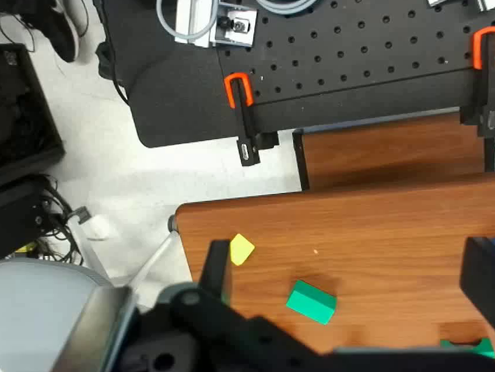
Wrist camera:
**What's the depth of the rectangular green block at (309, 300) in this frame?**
The depth is 58.1 centimetres.

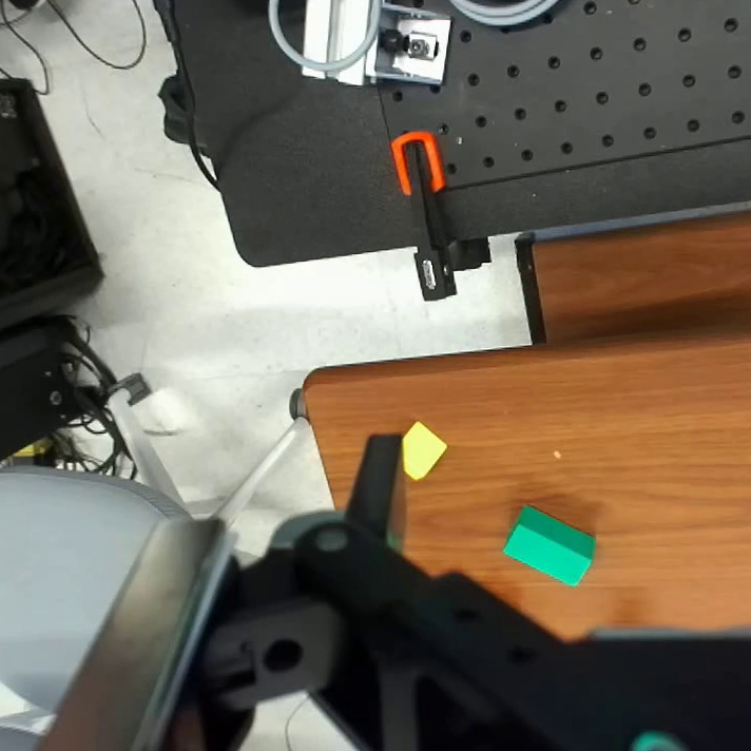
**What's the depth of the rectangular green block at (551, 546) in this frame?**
The depth is 58.1 centimetres.

